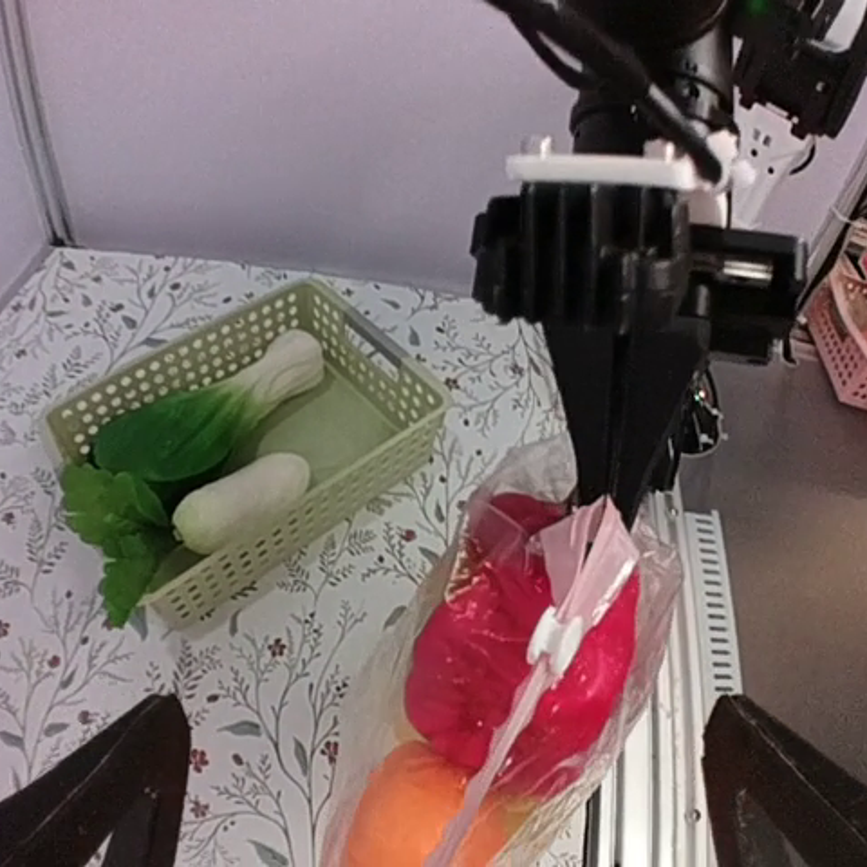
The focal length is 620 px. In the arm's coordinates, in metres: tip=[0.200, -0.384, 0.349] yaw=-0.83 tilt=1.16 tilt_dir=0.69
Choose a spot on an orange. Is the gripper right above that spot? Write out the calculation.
Orange: at (416, 793)
Going straight down, the gripper lands at: (407, 794)
Offset right in the picture ≈ 0.003 m
Offset up in the picture ≈ 0.000 m
Picture right, in the arm's axes = (cos(yaw), sin(yaw)) = (cos(-0.83), sin(-0.83)) = (0.675, -0.738)
Picture up, in the arm's axes = (-sin(yaw), cos(yaw)) = (0.738, 0.675)
Move = offset right * picture right + offset up * picture up = 0.003 * (0.675, -0.738) + 0.000 * (0.738, 0.675) = (0.002, -0.002) m
Target = tip + move = (0.200, -0.384) + (0.002, -0.002) = (0.202, -0.386) m
Length of the move = sqrt(0.002^2 + (-0.002)^2) = 0.003 m
Lined up (within 0.02 m)? 0.003 < 0.02, so yes
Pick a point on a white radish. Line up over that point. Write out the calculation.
White radish: at (223, 510)
Going straight down, the gripper lands at: (407, 794)
Offset right in the picture ≈ -0.128 m
Offset up in the picture ≈ 0.207 m
Picture right, in the arm's axes = (cos(yaw), sin(yaw)) = (cos(-0.83), sin(-0.83)) = (0.675, -0.738)
Picture up, in the arm's axes = (-sin(yaw), cos(yaw)) = (0.738, 0.675)
Move = offset right * picture right + offset up * picture up = -0.128 * (0.675, -0.738) + 0.207 * (0.738, 0.675) = (0.066, 0.234) m
Target = tip + move = (0.200, -0.384) + (0.066, 0.234) = (0.266, -0.150) m
Length of the move = sqrt(0.066^2 + 0.234^2) = 0.243 m
Already lined up (within 0.02 m)? 0.243 >= 0.02, so no
